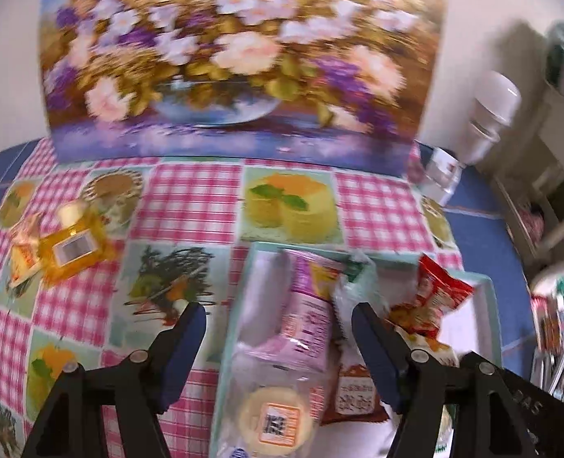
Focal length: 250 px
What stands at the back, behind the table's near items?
A floral painting
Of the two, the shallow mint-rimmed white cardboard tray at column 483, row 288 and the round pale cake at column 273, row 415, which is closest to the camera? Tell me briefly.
That would be the round pale cake.
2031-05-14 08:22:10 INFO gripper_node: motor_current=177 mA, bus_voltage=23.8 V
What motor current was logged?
The logged motor current was 177 mA.
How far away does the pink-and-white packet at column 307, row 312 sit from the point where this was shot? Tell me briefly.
Close to 7.2 in.
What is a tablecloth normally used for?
It is used to cover and protect a table.
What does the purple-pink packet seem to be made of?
Thin plastic film
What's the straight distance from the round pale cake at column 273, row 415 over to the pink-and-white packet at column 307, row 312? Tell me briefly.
Straight line: 3.2 in.
